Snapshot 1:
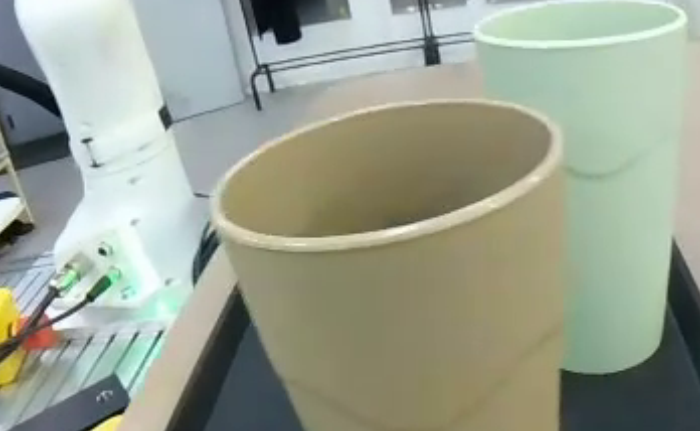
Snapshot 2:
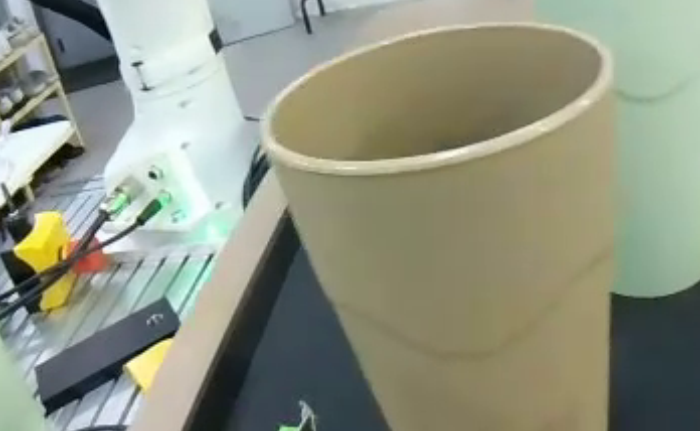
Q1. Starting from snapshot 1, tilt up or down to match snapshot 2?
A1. down

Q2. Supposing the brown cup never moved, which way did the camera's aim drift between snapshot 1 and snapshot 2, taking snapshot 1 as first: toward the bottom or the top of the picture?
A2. the bottom

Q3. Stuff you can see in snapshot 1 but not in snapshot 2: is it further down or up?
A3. up

